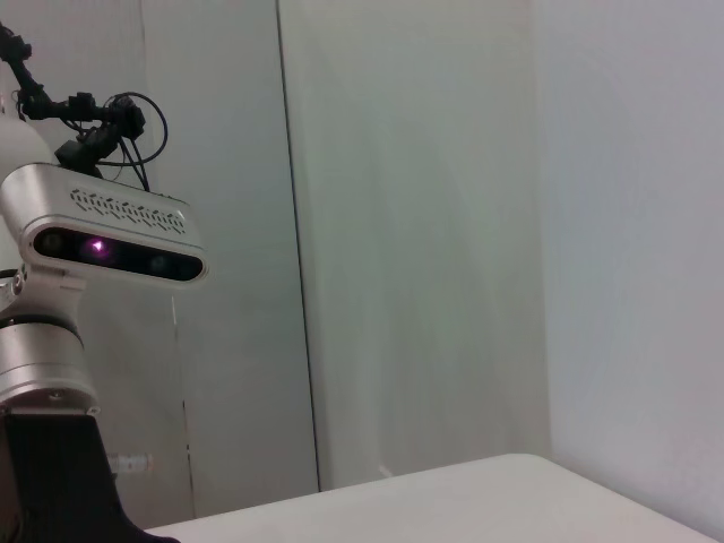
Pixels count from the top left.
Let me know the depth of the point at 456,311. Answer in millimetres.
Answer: The depth is 1254 mm.
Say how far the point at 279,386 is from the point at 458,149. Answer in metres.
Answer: 1.097 m or so.
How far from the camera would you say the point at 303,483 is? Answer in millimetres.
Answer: Roughly 2103 mm from the viewpoint.
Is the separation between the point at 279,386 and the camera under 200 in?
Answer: yep
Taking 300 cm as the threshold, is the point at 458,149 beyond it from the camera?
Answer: nope
